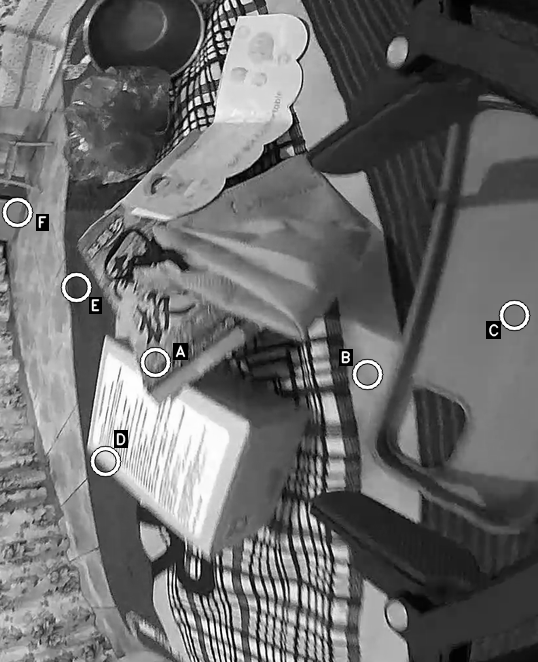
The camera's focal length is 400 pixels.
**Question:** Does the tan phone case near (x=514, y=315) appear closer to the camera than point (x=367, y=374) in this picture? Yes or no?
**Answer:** Yes.

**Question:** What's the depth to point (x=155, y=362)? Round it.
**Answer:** Approx. 17 cm.

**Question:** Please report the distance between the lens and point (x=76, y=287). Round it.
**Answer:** Approx. 29 cm.

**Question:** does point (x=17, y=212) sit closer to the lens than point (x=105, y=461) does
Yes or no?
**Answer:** No.

